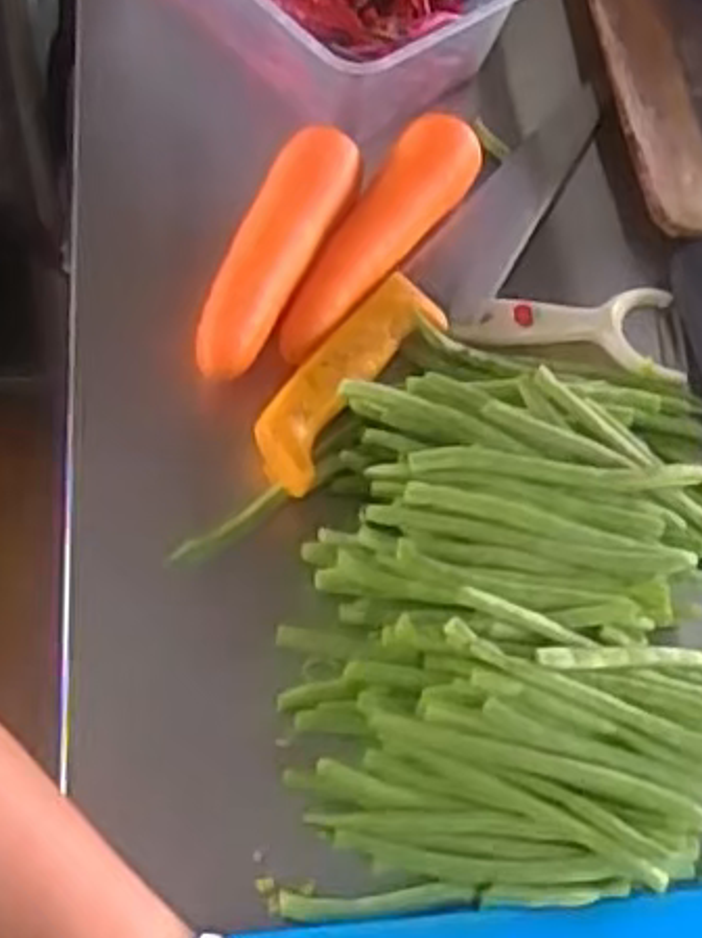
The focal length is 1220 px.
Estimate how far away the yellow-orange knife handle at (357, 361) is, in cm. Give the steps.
Endpoints: (420, 290), (265, 477)
Actual size: about 12.2 cm
Size in the image = sqrt((420 - 265)^2 + (477 - 290)^2) = 243 px
Depth = focal length * actual size / size in the image = 1220 * 12.2 / 243 = 61.3 cm
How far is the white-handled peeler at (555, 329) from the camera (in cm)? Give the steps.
Endpoints: (451, 330), (684, 374)
Actual size: about 12.7 cm
Size in the image = sqrt((684 - 451)^2 + (374 - 330)^2) = 237 px
Depth = focal length * actual size / size in the image = 1220 * 12.7 / 237 = 65.4 cm
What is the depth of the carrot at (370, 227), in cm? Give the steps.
Endpoints: (464, 120), (294, 366)
Actual size: about 16.2 cm
Size in the image = sqrt((464 - 294)^2 + (366 - 120)^2) = 299 px
Depth = focal length * actual size / size in the image = 1220 * 16.2 / 299 = 66.1 cm
